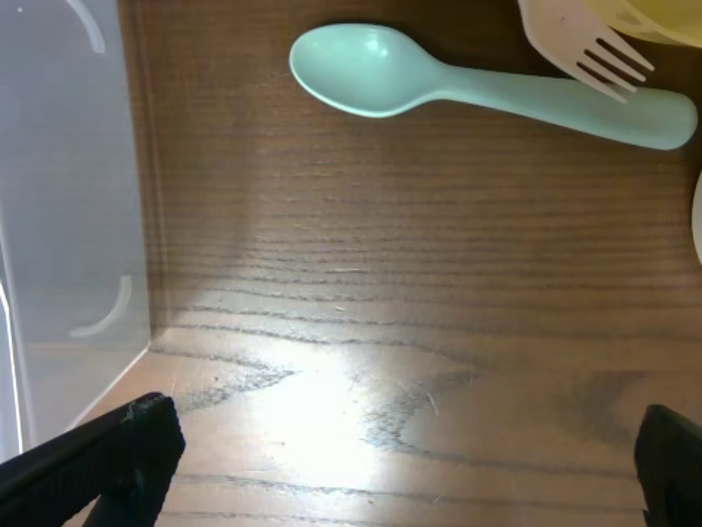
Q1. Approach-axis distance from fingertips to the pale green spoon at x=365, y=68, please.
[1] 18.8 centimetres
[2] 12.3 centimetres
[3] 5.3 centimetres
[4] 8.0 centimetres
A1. 2

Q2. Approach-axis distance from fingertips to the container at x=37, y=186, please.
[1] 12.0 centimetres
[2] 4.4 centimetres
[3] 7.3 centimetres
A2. 1

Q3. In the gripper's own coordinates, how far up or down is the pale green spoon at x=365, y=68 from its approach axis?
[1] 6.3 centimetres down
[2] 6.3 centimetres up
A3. 2

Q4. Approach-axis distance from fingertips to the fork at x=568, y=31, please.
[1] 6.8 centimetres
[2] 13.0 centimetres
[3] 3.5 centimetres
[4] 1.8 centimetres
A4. 2

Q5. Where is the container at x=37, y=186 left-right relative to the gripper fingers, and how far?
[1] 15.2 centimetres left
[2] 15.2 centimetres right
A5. 1

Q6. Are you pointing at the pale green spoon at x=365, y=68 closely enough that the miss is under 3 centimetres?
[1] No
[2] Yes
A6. 1

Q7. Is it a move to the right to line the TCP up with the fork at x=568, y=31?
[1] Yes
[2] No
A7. 1

